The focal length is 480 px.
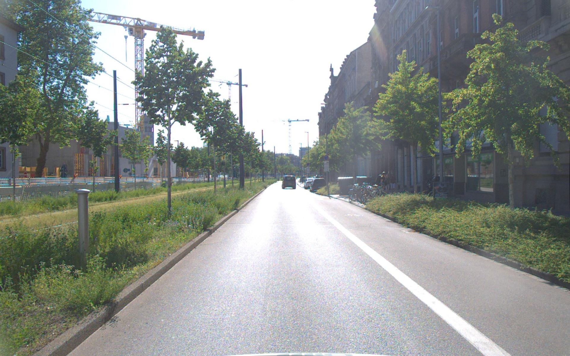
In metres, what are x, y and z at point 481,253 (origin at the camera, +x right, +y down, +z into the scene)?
(4.18, 1.63, 10.42)

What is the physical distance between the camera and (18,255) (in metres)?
7.50

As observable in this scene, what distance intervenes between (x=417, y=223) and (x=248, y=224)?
18.0 feet

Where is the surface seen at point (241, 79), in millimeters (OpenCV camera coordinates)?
(-3907, -7337, 38733)

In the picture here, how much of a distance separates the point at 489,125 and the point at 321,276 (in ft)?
27.0

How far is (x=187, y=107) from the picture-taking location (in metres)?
13.2

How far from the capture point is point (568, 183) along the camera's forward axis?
1782 cm

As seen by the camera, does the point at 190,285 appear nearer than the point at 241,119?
Yes

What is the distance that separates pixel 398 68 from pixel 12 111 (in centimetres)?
1876

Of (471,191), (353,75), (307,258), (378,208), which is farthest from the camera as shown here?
(353,75)

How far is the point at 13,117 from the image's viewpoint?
905 inches

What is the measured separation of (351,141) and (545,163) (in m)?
23.0

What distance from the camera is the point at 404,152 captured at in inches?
1702

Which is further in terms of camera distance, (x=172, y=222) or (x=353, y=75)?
(x=353, y=75)

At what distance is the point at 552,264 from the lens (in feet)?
25.7

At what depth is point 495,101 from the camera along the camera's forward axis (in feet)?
44.7

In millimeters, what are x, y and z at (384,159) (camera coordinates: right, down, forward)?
(10181, -1611, 51180)

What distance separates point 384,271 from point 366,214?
42.4 ft

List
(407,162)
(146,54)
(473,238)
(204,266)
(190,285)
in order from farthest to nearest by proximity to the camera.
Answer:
1. (407,162)
2. (146,54)
3. (473,238)
4. (204,266)
5. (190,285)

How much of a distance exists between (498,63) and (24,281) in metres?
12.0

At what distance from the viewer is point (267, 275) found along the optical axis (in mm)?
7732

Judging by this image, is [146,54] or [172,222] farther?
[146,54]

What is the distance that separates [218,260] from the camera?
29.7 feet
